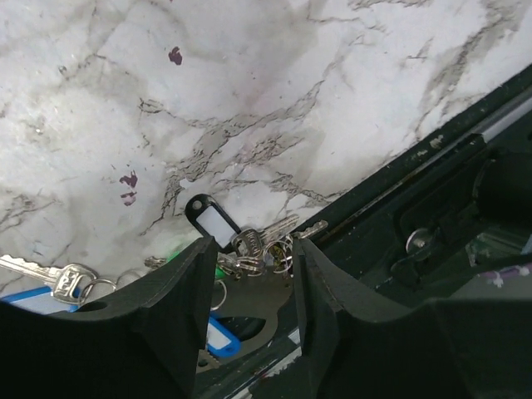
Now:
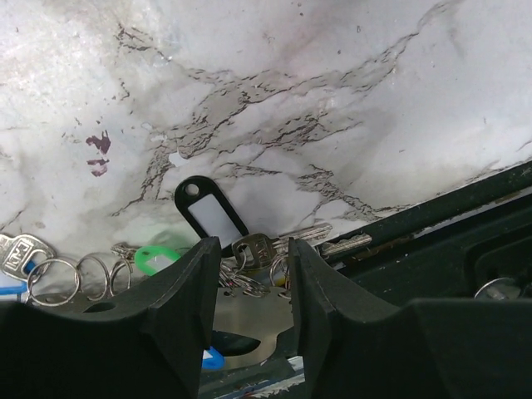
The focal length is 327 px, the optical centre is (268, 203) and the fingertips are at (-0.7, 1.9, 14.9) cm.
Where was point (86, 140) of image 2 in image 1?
[120, 180]
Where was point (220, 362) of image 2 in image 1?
[238, 346]
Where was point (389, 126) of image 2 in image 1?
[321, 138]
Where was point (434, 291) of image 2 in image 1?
[380, 252]
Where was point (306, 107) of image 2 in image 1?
[267, 134]
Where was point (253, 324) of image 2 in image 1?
[258, 304]
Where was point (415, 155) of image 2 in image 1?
[341, 154]
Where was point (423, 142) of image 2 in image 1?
[344, 145]
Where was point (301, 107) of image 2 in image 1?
[263, 134]
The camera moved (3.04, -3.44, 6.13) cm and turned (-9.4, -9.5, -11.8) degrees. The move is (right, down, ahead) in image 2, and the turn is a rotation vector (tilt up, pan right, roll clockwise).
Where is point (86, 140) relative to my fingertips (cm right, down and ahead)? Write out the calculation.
In image 1: (120, 180)
Lens distortion: small
Without the rotation = (120, 180) rotated by (9.4, 9.5, 11.8) degrees = (190, 104)
Parallax in x = 190 − 86 = 104 px
Pixels from centre = 190 − 268 = -78 px
Depth = (focal length × move right − pixels from centre × move ahead) / parallax = (327 × 3.04 − (-78) × 6.13) / 104 = (994.08 − (-478.14)) / 104 = 1472.22 / 104 = 14.2 cm
Right of the camera = (x − centre x) × depth / focal length = (86 − 268) × 14.2 / 327 = -7.9 cm
Down from the camera = (y − centre y) × depth / focal length = (140 − 203) × 14.2 / 327 = -2.7 cm
Offset = (right, down, depth) − fingertips = (-7.9, -2.7, 14.2) − (-0.7, 1.9, 14.9) = (-7.2, -4.6, -0.7) cm
If I closed now, would that point be between the fingertips? no
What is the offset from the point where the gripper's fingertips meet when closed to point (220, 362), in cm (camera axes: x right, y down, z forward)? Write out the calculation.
In image 1: (238, 346)
Lens distortion: small
Without the rotation = (238, 346) rotated by (9.4, 9.5, 11.8) degrees = (271, 282)
Parallax in y = 282 − 362 = -80 px
Pixels from centre = 282 − 203 = 79 px
Depth = (focal length × move down − pixels from centre × move ahead) / parallax = (327 × (-3.44) − 79 × 6.13) / (-80) = (-1124.88 − 484.27) / (-80) = -1609.15 / (-80) = 20.1 cm
Right of the camera = (x − centre x) × depth / focal length = (220 − 268) × 20.1 / 327 = -3.0 cm
Down from the camera = (y − centre y) × depth / focal length = (362 − 203) × 20.1 / 327 = 9.8 cm
Offset = (right, down, depth) − fingertips = (-3.0, 9.8, 20.1) − (-0.7, 1.9, 14.9) = (-2.3, 7.9, 5.2) cm
If I closed now, would that point be between the fingertips? no
